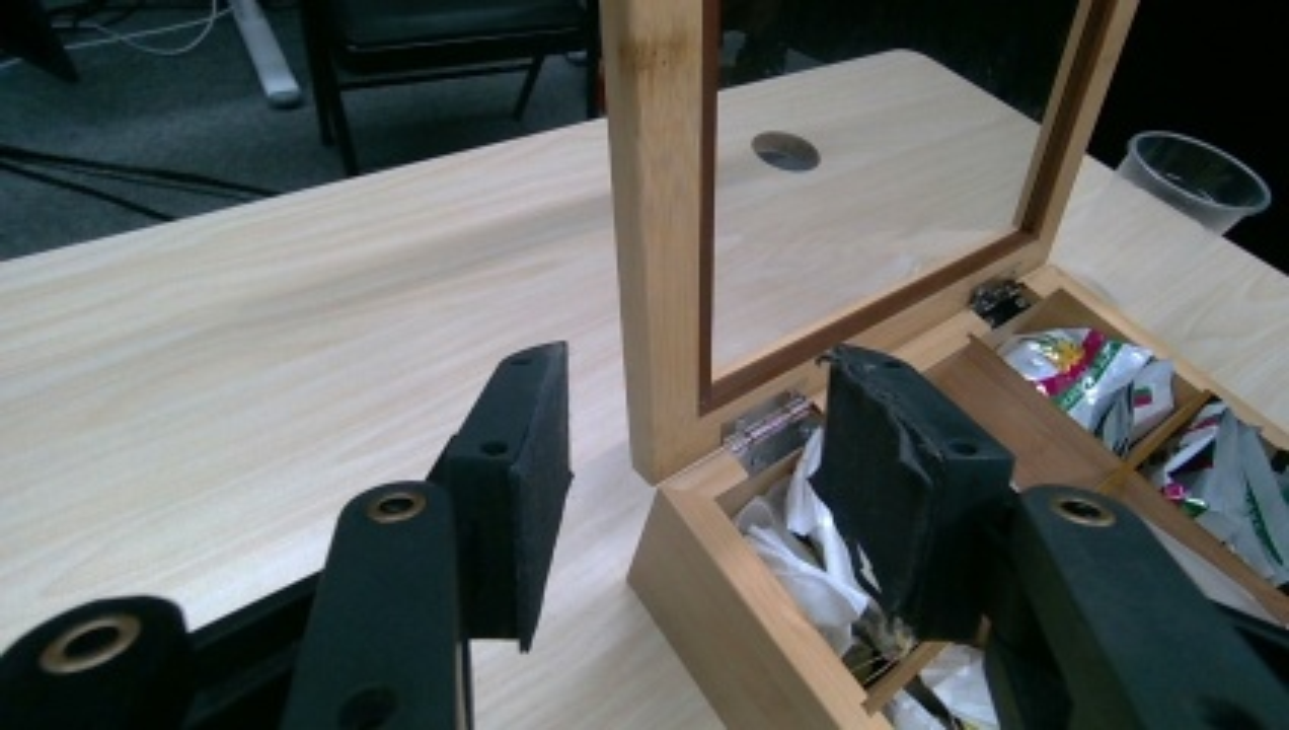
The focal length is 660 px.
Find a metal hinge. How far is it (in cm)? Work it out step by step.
Location: (770, 430)
Edges: (759, 408), (786, 452)
Size in pixels = √((786 − 759)² + (452 − 408)²) = 52 px
Real size ≈ 1.7 cm
Depth = focal length × real size ÷ size in pixels = 660 × 1.7 ÷ 52 = 21.6 cm
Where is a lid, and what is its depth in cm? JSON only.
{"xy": [840, 190], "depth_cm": 20.5}
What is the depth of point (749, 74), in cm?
15.7
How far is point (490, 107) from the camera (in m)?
1.560
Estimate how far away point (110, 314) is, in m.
0.298
